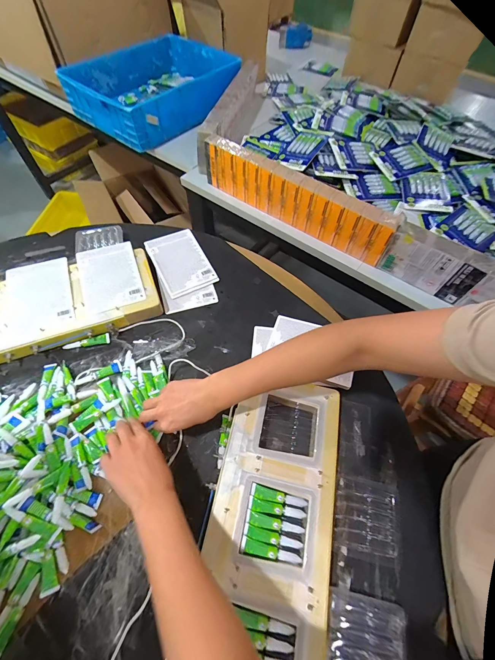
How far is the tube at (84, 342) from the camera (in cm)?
55.2
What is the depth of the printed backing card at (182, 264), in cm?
66.7
